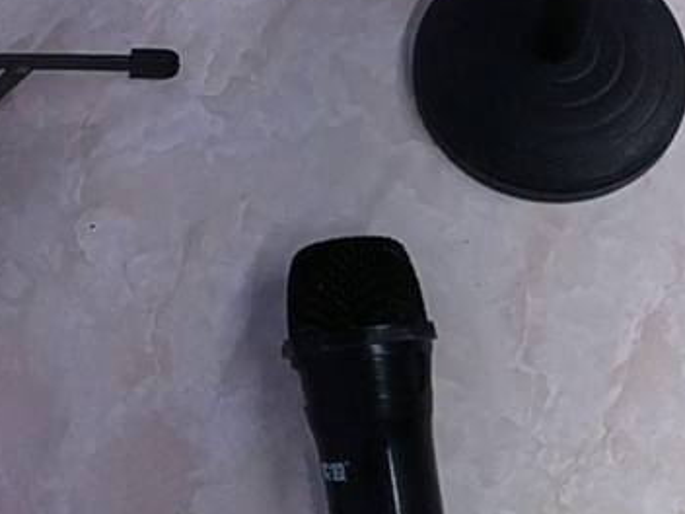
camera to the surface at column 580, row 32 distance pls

About 22.5 cm

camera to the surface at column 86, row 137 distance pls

About 29.1 cm

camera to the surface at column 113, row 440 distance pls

About 26.1 cm

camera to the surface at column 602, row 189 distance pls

About 23.9 cm

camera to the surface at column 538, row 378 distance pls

About 23.5 cm

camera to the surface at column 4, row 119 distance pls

About 30.4 cm

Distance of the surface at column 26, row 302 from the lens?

About 28.1 cm

